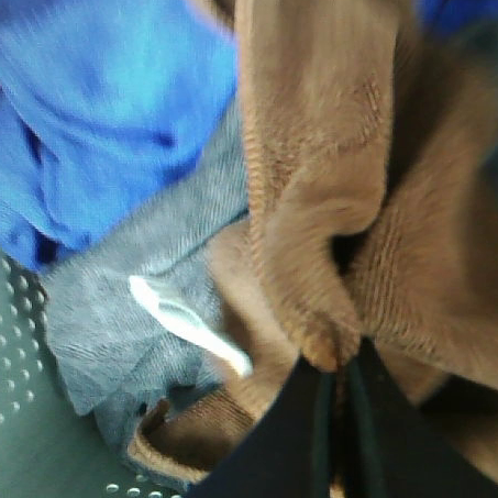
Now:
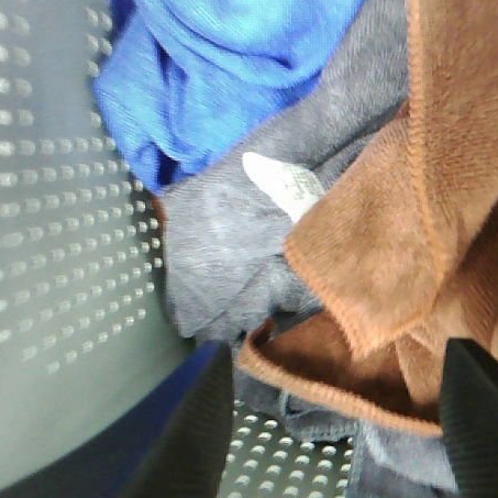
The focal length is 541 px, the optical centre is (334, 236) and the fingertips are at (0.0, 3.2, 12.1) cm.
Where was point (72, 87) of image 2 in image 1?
out of view
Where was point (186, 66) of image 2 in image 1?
[57, 149]
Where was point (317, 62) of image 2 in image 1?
[197, 139]
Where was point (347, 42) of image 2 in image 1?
[224, 122]
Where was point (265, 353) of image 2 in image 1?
[155, 443]
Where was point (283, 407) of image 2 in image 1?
[185, 486]
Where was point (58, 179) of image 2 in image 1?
out of view
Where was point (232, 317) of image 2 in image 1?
[129, 393]
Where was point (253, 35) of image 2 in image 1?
[127, 118]
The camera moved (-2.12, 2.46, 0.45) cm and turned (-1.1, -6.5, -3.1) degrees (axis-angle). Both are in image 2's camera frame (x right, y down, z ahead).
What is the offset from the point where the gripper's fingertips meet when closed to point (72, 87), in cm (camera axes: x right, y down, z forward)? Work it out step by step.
In image 1: out of view, so can't triangulate
Depth ≈ 21.0 cm
Right of the camera = (x - centre x) · depth / focal length = (72 - 334) · 21.0 / 541 = -10.2 cm
Down from the camera = (y - centre y) · depth / focal length = (87 - 236) · 21.0 / 541 = -5.8 cm
From the fingertips = (right, down, depth) - fingertips = (-10.2, -5.8, 21.0) - (0.0, 3.2, 12.1) = (-10.2, -9.0, 8.9) cm
Between the fingers? no
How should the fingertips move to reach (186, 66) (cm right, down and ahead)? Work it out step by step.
In image 1: (57, 149)
Lens distortion: small
Without the rotation = (57, 149) rotated by (1.1, 6.5, 3.1) degrees = (135, 130)
Parallax in y = 130 - 66 = 64 px
Pixels from centre = 130 - 236 = -106 px
Depth = (focal length · move down - pixels from centre · move ahead) / parallax = (541 · 2.46 - (-106) · 0.45) / 64 = (1330.86 - (-47.7)) / 64 = 1378.56 / 64 = 21.5 cm
Right of the camera = (x - centre x) · depth / focal length = (186 - 334) · 21.5 / 541 = -5.9 cm
Down from the camera = (y - centre y) · depth / focal length = (66 - 236) · 21.5 / 541 = -6.8 cm
From the fingertips = (right, down, depth) - fingertips = (-5.9, -6.8, 21.5) - (0.0, 3.2, 12.1) = (-5.9, -10.0, 9.4) cm
Between the fingers? no
